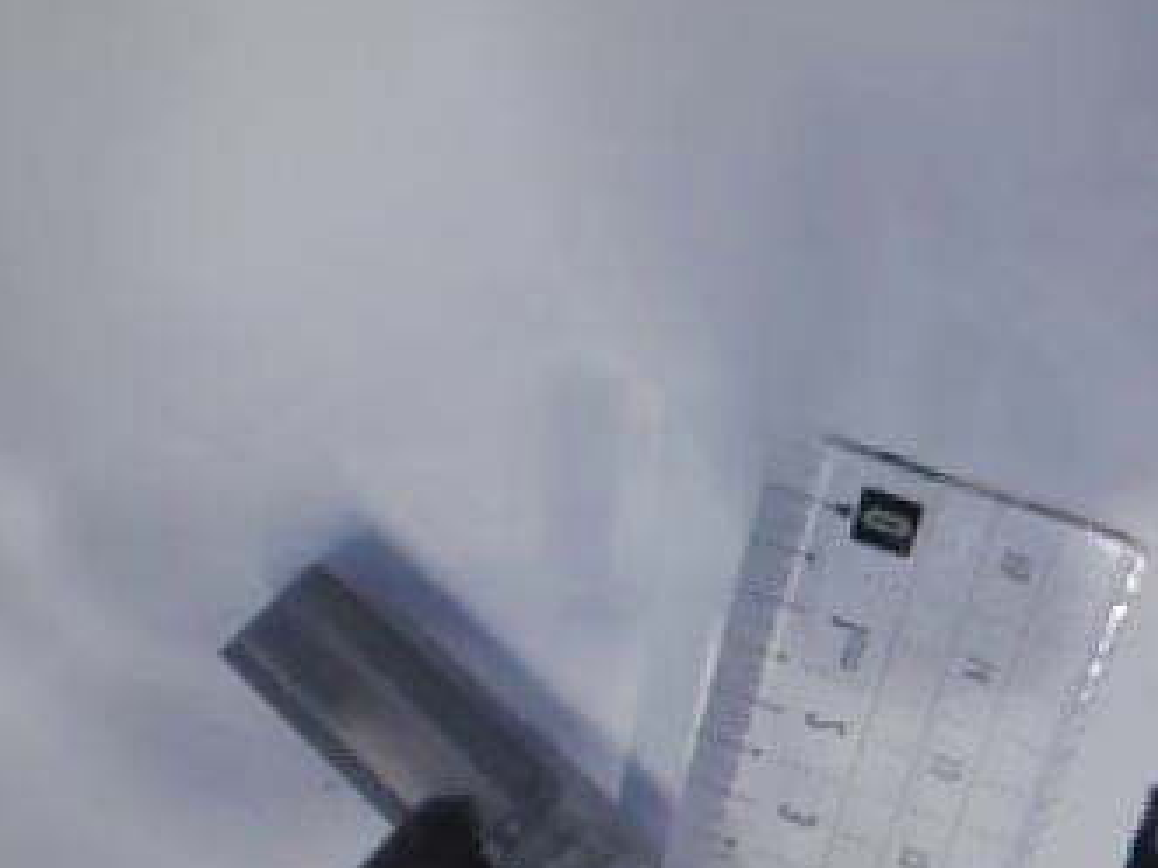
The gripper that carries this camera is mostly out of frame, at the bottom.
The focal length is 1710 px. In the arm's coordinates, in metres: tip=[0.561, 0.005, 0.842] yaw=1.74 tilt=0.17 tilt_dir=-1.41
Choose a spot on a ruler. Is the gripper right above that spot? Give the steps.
Ruler: pixel (925, 617)
Spot straight below the gripper: (865, 550)
Error right in the picture ≈ 0.006 m
Error up in the picture ≈ -0.007 m
Picture right, in the arm's axes = (cos(yaw), sin(yaw)) = (cos(1.74), sin(1.74)) = (-0.168, 0.986)
Picture up, in the arm's axes = (-sin(yaw), cos(yaw)) = (-0.986, -0.168)
Move = error right × picture right + error up × picture up = 0.006 × (-0.168, 0.986) + (-0.007) × (-0.986, -0.168) = (0.006, 0.007) m
Target = tip + move = (0.561, 0.005) + (0.006, 0.007) = (0.567, 0.012) m
Length of the move = √(0.006² + 0.007²) = 0.009 m
Lined up (within 0.02 m)? 0.009 < 0.02, so yes
